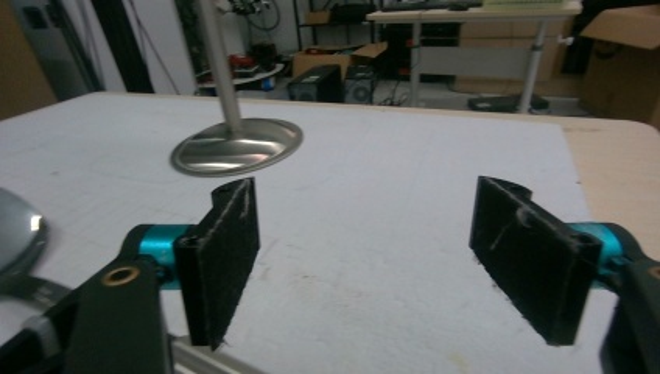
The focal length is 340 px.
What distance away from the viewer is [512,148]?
12.58 inches

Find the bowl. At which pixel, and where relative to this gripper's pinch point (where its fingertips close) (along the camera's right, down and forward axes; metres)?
[17, 229], offset (-0.235, 0.025, 0.131)

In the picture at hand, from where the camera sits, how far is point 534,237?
77mm

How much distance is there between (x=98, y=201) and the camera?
0.991 feet

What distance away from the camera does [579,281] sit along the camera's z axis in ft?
0.222

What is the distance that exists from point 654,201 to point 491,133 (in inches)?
5.57

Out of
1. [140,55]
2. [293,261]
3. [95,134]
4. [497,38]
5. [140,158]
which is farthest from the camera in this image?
[497,38]

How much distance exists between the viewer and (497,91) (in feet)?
7.359

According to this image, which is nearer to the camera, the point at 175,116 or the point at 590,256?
the point at 590,256

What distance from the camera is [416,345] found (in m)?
0.162

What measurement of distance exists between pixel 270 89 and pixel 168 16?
4.584 feet

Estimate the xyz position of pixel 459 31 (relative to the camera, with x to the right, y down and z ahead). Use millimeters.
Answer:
(877, -1039, 2264)

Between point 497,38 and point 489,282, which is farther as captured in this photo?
point 497,38

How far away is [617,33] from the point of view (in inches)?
64.13

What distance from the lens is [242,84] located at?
273.0 centimetres

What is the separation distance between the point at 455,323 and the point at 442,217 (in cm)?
8.8

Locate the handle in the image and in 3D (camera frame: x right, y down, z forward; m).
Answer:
[207,359], at (-0.059, 0.084, 0.164)

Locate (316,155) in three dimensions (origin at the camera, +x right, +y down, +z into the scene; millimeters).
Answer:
(-13, -32, 344)

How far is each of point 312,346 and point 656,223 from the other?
0.850 feet
